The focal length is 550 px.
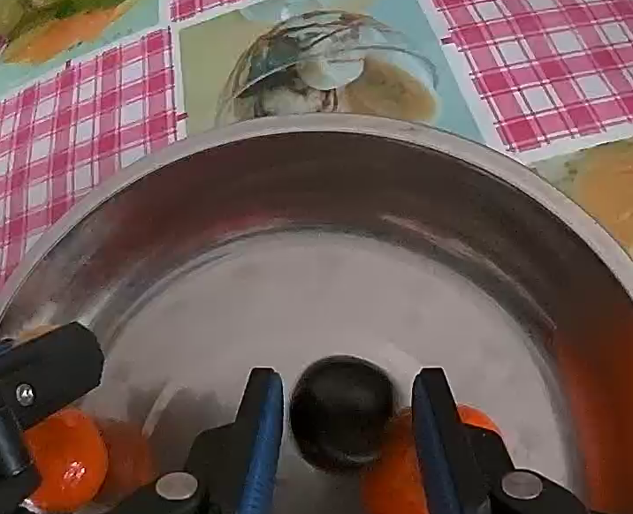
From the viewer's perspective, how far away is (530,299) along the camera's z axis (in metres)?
0.159

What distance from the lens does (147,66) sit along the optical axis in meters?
0.245

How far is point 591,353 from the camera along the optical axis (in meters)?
0.144

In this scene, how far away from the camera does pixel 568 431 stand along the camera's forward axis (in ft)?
0.478

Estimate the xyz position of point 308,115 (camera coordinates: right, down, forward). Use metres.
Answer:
(-0.003, -0.046, 0.172)

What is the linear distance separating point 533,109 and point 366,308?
103 millimetres

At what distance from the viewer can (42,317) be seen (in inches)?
6.95

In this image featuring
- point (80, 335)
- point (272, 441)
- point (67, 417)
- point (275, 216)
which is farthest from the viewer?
point (275, 216)

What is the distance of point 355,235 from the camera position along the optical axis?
18.4cm

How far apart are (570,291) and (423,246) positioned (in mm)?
51

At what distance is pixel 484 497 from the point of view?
7.6cm

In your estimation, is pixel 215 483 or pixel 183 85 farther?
pixel 183 85

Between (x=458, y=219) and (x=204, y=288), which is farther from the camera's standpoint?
(x=204, y=288)

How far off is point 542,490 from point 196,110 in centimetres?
20.2

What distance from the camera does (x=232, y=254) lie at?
0.628 feet

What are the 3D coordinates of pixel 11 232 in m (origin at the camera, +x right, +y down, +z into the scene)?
(-0.142, -0.011, 0.225)

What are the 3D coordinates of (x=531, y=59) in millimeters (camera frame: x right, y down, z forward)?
(90, -83, 205)

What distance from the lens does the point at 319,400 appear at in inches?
4.58

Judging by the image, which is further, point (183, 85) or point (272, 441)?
point (183, 85)

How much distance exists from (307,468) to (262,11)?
0.666ft

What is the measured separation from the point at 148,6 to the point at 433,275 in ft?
0.689

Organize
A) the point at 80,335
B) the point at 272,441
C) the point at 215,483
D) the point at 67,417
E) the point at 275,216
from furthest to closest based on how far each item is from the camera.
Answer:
the point at 275,216
the point at 67,417
the point at 80,335
the point at 272,441
the point at 215,483

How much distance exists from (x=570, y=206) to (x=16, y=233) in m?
0.227
